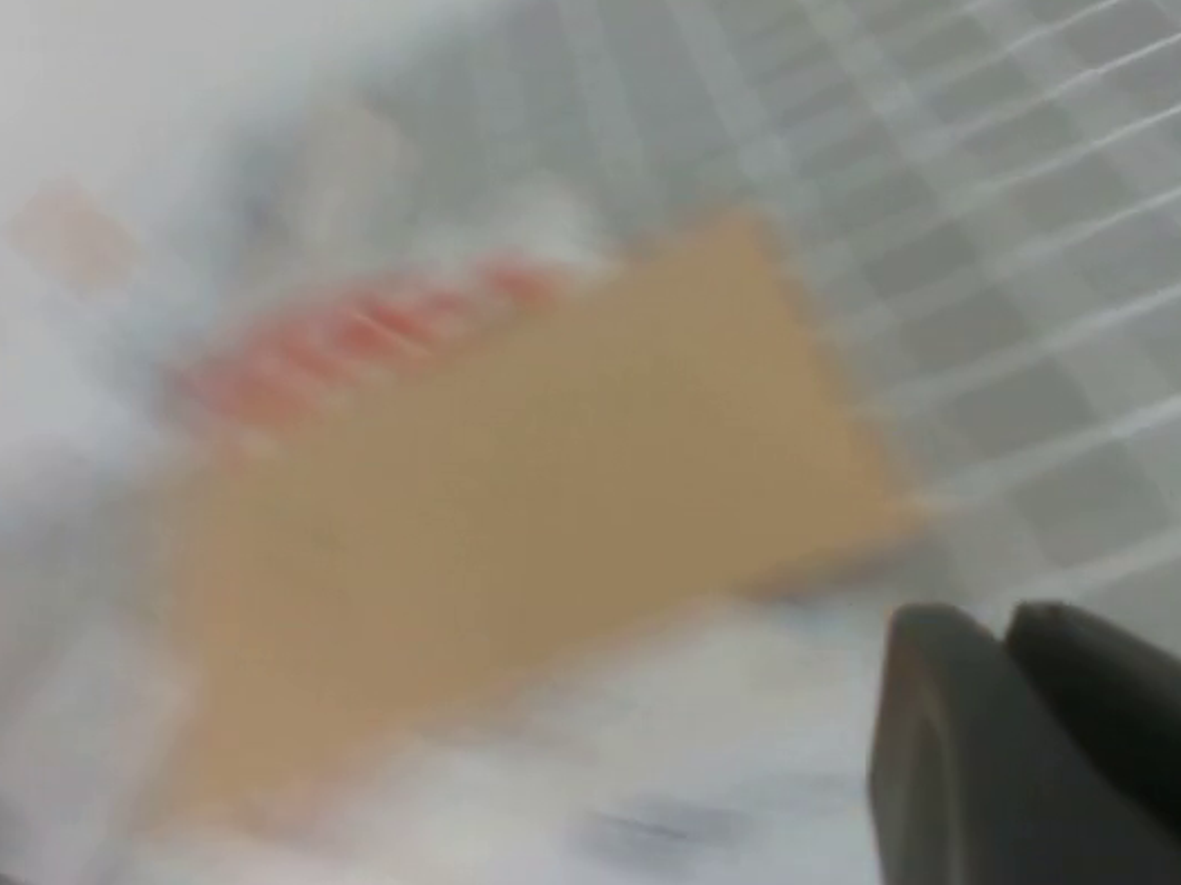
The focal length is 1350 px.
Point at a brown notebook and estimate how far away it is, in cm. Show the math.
Position in the image: (535, 472)
Endpoints: (187, 656), (835, 368)
Span in the image = √((835 − 187)² + (656 − 368)²) = 709 px
Real span ≈ 19.1 cm
Depth = focal length × real span / span in the image = 1350 × 19.1 / 709 = 36.4 cm
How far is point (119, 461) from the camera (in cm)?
53.5
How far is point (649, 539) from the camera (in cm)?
30.7
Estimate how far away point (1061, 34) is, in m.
0.424
